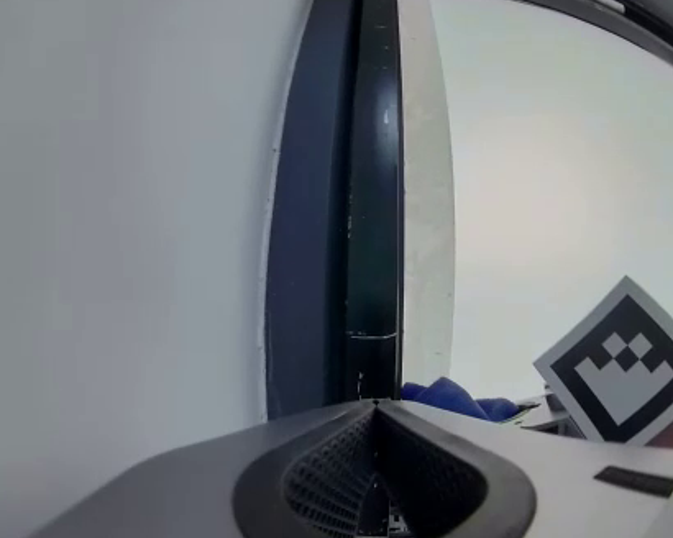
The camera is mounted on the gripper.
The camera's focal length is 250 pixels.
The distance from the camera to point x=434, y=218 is 24.8 centimeters.
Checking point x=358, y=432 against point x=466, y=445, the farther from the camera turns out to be point x=358, y=432.
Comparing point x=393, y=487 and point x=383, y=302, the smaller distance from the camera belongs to point x=393, y=487.
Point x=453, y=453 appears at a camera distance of 5.6 centimeters.
